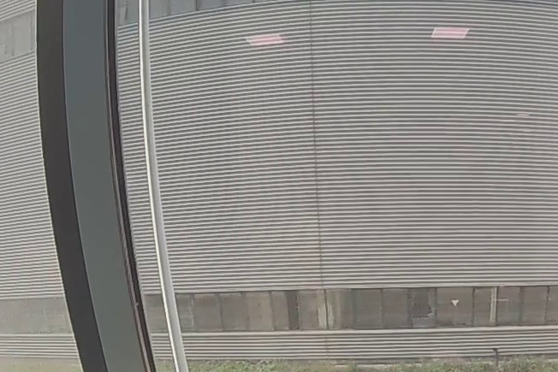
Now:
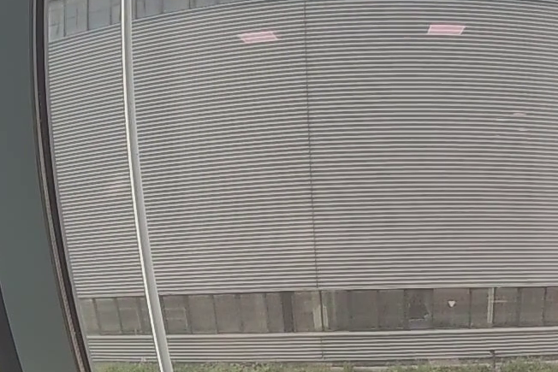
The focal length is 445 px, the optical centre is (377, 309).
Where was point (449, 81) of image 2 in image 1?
[456, 94]
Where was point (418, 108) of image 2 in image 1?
[431, 116]
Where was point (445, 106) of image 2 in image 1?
[453, 115]
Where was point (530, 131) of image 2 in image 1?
[522, 134]
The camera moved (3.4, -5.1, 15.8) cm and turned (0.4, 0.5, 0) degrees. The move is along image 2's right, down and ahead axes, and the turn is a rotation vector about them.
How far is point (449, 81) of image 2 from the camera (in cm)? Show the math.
In image 1: (456, 94)
Lens distortion: too large to triangulate
Depth ≈ 64.0 cm
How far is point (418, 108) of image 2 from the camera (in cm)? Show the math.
In image 1: (431, 116)
Lens distortion: too large to triangulate
Depth ≈ 65.3 cm
